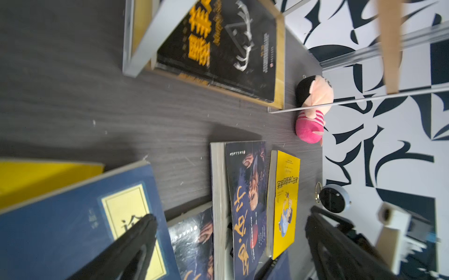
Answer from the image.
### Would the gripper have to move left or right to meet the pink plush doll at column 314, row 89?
right

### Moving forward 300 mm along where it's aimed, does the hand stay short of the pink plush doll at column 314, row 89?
yes

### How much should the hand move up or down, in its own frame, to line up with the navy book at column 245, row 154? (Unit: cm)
down by 6.2 cm

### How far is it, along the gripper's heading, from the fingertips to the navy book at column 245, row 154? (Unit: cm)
about 16.5 cm

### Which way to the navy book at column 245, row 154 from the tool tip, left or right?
right

